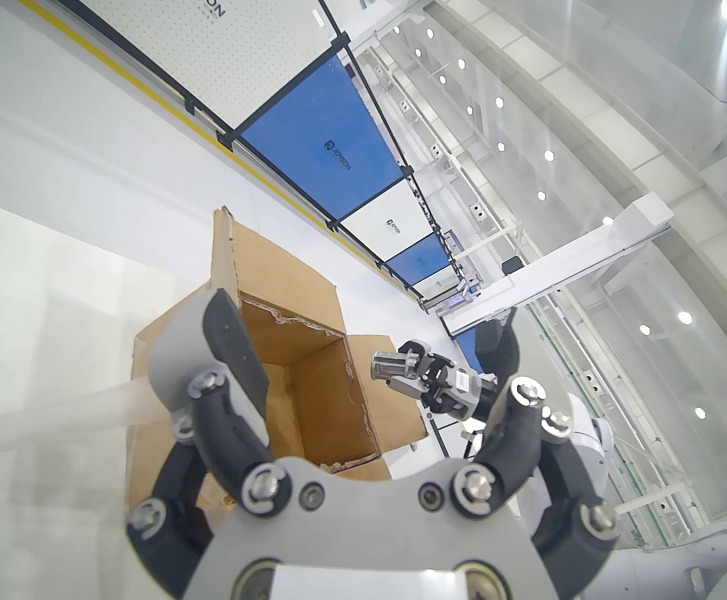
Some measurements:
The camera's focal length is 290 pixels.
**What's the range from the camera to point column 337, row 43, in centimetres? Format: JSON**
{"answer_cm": 182.8}

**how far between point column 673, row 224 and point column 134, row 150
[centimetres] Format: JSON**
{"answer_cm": 690.0}

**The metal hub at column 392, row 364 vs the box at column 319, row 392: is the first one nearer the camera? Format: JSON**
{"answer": true}

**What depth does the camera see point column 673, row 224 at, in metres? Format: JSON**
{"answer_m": 4.198}

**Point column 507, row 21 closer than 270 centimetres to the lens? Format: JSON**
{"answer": false}

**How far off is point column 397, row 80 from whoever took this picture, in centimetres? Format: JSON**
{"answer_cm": 696.9}

